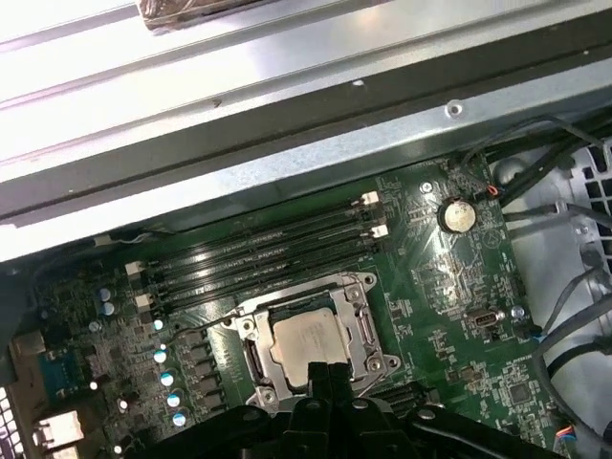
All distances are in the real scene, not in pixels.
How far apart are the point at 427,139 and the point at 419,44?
21.1cm

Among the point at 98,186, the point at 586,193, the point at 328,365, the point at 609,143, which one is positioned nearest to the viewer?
the point at 98,186

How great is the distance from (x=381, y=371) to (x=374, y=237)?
0.277 feet

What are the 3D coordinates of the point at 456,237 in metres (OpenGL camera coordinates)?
(0.099, -0.002, -0.245)

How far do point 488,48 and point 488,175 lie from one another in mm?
168

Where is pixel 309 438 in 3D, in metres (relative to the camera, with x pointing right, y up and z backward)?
(0.001, -0.051, -0.093)

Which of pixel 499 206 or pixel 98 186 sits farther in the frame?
pixel 499 206

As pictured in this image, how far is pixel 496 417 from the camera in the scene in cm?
24.5

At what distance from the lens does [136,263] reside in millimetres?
222

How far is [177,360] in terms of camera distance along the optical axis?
240mm

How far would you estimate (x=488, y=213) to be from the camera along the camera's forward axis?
9.65 inches

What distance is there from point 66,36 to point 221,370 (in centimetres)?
25.3

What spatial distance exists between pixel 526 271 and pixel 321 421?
217 millimetres

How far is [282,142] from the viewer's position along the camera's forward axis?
0.308 ft

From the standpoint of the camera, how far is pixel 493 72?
0.09m

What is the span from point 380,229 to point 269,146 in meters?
0.14

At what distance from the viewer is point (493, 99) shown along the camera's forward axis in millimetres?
95

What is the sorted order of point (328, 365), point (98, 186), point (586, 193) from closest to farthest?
point (98, 186), point (328, 365), point (586, 193)

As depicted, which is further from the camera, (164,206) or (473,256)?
(473,256)

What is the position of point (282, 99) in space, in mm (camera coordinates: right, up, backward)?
(-5, 33, -93)

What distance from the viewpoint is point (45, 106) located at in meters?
0.26

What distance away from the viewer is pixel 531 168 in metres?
0.25

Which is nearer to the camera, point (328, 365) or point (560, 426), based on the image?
point (328, 365)
